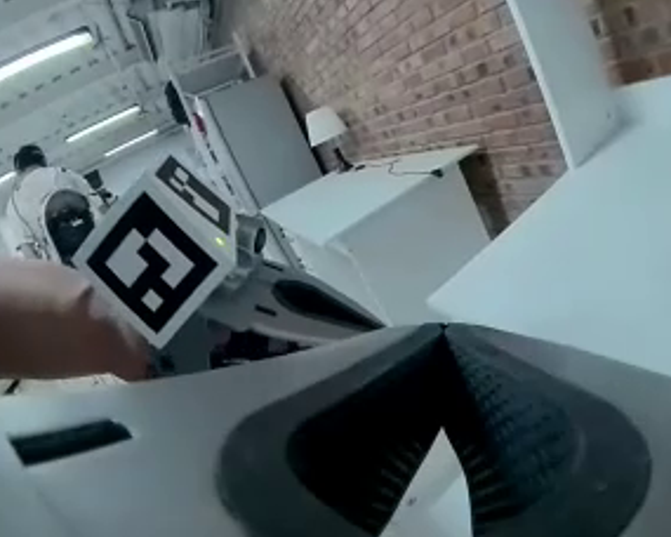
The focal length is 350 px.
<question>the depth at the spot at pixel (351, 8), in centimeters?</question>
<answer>It's roughly 123.4 centimeters from the lens.</answer>
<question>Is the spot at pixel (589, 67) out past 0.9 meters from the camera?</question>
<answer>no</answer>
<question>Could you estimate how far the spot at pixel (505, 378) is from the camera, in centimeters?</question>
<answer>The camera is 8.1 centimeters from the spot at pixel (505, 378).</answer>
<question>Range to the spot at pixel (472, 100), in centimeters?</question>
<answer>Maybe 98.4 centimeters.</answer>
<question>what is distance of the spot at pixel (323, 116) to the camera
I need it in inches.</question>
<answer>I'd say 71.8 inches.</answer>
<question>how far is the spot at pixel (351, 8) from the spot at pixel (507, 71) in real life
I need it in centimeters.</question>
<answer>About 81.8 centimeters apart.</answer>
